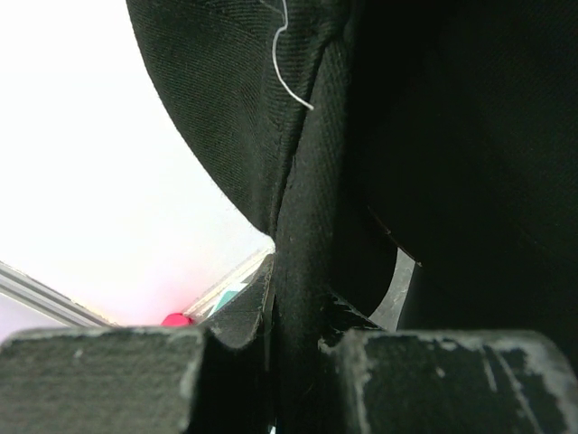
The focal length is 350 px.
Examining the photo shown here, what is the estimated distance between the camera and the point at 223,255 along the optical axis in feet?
2.064

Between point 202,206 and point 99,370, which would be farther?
point 202,206

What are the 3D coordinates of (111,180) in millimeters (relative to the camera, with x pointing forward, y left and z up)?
(548, 286, 56)

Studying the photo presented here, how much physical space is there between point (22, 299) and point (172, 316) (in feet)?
0.870

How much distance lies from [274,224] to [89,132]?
0.506 metres

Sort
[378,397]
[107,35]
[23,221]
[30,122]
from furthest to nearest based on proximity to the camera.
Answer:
1. [23,221]
2. [30,122]
3. [107,35]
4. [378,397]

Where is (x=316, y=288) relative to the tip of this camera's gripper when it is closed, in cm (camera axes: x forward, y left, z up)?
(-6.6, -0.8, 0.2)

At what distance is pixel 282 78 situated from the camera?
0.294ft

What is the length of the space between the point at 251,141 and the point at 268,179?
0.014 meters

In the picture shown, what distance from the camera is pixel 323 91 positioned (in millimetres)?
81

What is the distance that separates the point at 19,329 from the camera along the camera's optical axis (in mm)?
605

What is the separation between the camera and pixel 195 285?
26.33 inches

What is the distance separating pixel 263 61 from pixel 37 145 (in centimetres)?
56.2

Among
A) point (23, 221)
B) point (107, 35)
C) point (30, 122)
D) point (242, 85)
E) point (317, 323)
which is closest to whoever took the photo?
point (317, 323)

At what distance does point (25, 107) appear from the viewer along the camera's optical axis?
0.485 m

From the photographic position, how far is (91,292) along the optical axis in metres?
0.678

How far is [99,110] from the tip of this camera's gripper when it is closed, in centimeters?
46.7

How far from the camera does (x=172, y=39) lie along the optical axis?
0.110m

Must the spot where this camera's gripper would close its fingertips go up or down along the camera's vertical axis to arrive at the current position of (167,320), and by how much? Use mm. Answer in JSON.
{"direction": "down", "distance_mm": 184}

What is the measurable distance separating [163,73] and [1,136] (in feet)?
1.800

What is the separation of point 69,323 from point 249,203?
722 millimetres

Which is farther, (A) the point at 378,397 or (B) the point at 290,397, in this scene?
(B) the point at 290,397

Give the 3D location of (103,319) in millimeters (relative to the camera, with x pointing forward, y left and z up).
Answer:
(709, 388, -209)

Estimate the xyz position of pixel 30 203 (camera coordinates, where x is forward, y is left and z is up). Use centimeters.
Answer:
(56.9, 43.1, 2.0)

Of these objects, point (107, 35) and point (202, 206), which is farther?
point (202, 206)

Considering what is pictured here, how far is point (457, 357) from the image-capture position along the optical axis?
0.104ft

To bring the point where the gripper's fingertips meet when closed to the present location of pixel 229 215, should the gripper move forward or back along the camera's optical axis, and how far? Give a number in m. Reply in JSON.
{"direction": "forward", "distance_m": 0.435}
